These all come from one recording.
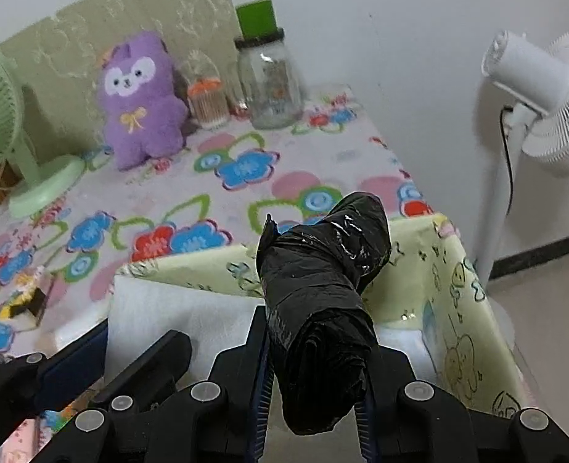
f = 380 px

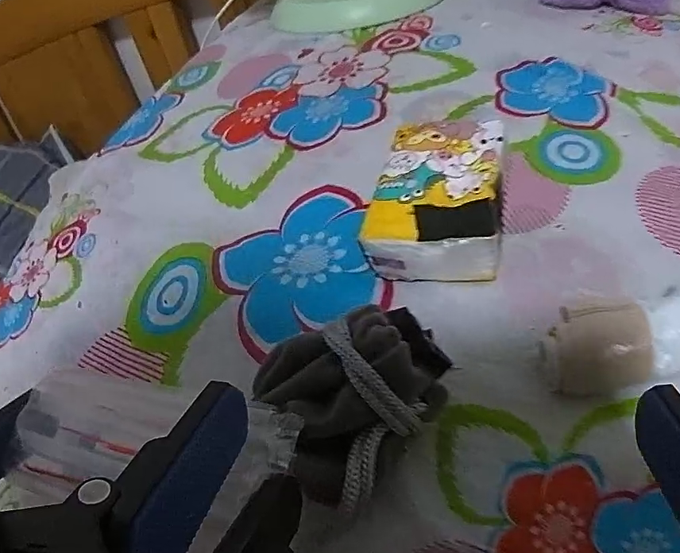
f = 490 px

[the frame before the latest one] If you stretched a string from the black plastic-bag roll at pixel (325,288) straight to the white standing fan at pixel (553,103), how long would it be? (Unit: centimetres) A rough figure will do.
62cm.
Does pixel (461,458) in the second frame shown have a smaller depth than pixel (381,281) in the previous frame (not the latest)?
Yes.
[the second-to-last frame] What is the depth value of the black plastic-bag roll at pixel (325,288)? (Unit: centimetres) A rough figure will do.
10cm.
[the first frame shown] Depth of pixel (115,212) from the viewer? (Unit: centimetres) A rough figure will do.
47cm.
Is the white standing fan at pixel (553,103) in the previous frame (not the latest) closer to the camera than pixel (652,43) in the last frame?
No.
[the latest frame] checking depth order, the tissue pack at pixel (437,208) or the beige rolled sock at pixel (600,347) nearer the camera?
The beige rolled sock.
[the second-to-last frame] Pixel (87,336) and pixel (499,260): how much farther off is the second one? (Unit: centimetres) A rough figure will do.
92cm.
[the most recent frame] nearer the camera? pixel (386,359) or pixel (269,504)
Pixel (269,504).
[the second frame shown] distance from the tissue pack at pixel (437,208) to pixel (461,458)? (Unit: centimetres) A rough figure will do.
9cm.
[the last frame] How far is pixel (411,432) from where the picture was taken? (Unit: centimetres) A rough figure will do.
15cm.
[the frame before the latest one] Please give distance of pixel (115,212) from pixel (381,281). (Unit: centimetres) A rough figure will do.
38cm.
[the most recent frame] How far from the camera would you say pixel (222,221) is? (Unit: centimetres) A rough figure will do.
24cm.
